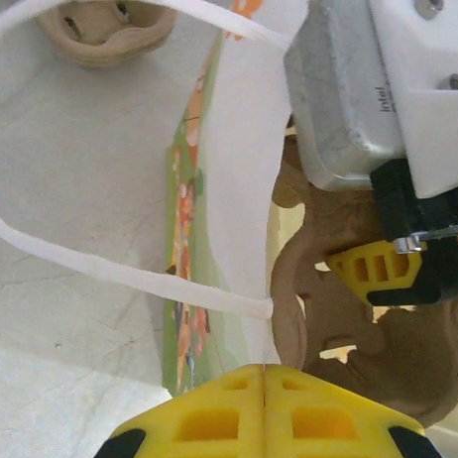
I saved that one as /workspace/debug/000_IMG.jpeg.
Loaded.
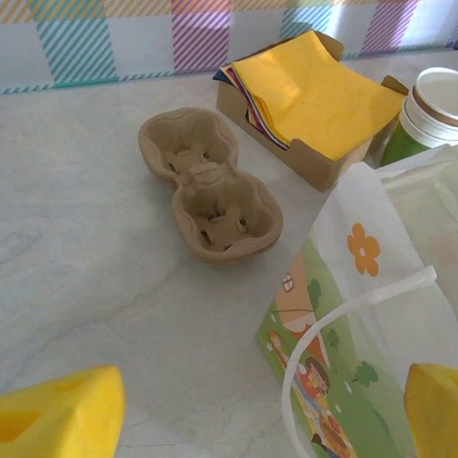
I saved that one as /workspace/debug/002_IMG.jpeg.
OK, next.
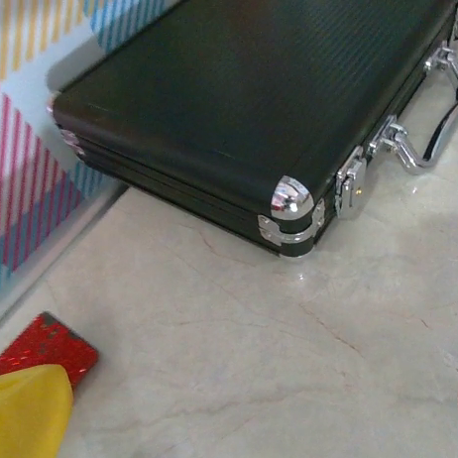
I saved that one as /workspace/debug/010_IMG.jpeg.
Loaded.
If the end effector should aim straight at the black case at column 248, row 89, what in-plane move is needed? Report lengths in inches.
left by 0.3 in, up by 2.0 in
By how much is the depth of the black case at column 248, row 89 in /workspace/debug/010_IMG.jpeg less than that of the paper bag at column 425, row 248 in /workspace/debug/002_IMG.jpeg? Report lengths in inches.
2.9 in
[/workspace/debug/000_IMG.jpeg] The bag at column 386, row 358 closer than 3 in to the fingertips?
nope
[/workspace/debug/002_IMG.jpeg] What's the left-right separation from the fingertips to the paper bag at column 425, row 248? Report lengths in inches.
right by 5.1 in
